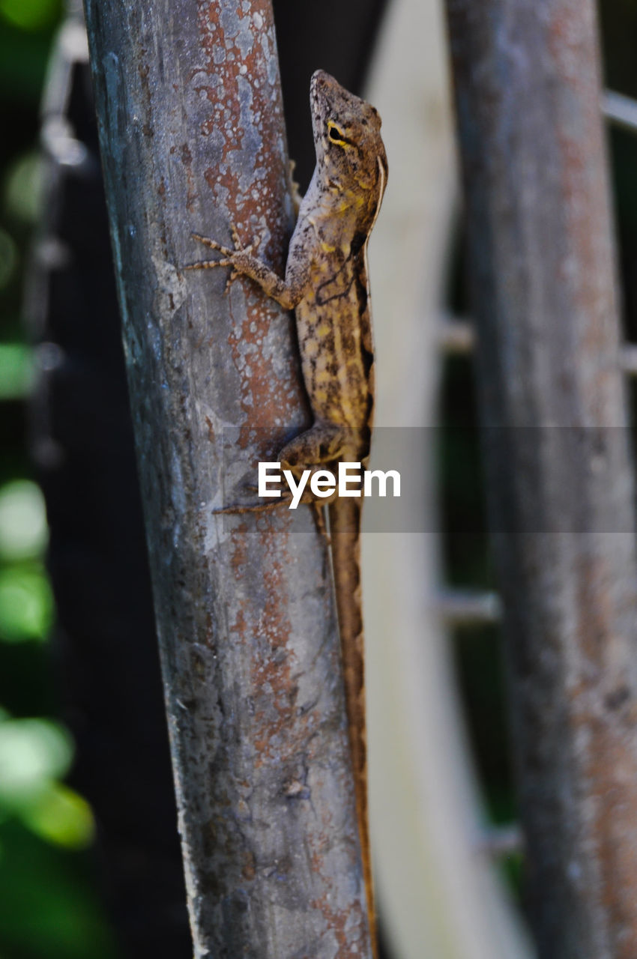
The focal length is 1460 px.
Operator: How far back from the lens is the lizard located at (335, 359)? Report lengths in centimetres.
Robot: 21.4
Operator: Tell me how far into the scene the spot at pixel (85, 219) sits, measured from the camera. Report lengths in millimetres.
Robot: 314
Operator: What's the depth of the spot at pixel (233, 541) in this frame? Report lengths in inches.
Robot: 7.0
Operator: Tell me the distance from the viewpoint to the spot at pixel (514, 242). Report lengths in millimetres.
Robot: 257
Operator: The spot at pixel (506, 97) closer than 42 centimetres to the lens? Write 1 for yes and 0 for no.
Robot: 1
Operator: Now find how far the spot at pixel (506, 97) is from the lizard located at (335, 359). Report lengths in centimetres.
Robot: 6.9
